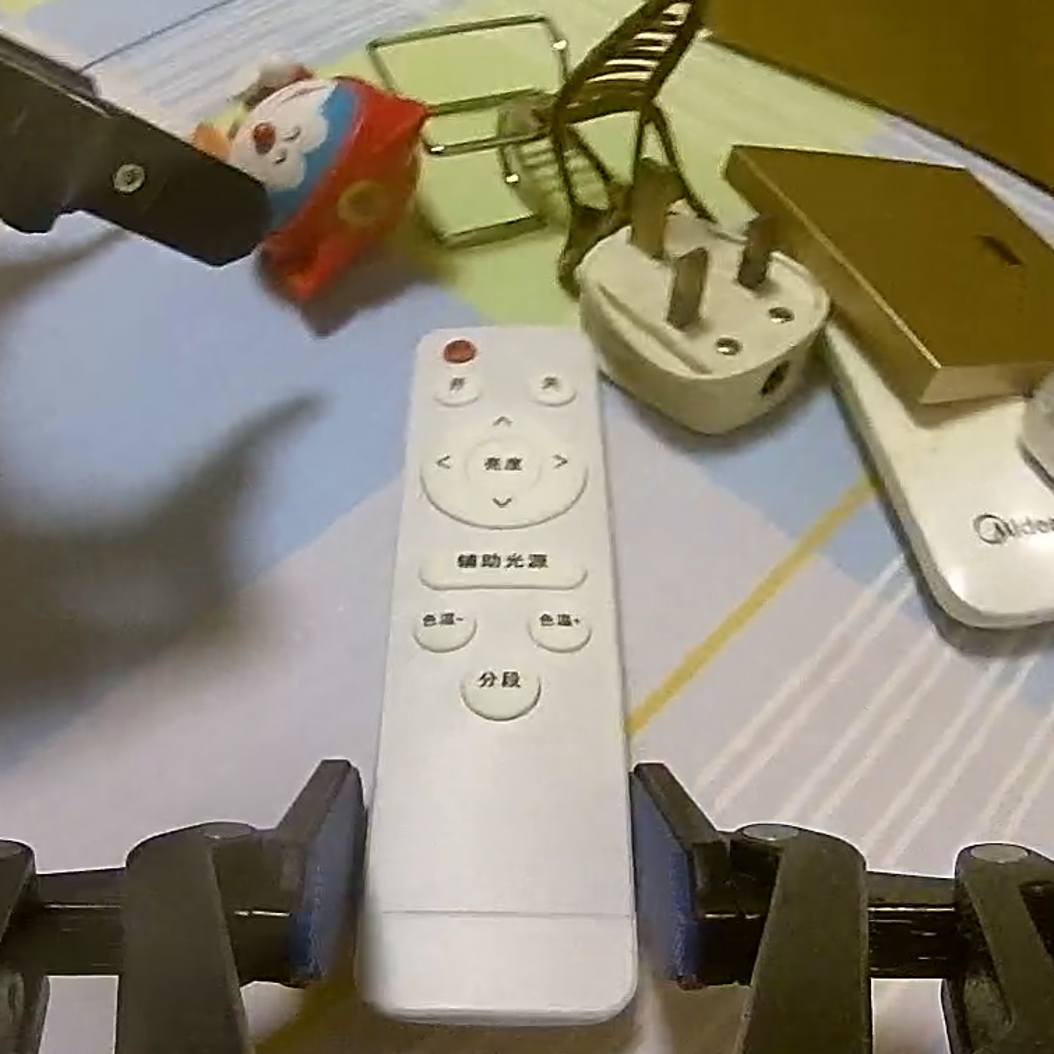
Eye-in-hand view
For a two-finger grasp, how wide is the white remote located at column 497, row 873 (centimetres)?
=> ~3 centimetres
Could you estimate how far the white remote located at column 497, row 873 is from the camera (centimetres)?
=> ~13 centimetres
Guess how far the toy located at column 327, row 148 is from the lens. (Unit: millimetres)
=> ~215 millimetres
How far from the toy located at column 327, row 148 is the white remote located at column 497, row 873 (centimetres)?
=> ~16 centimetres
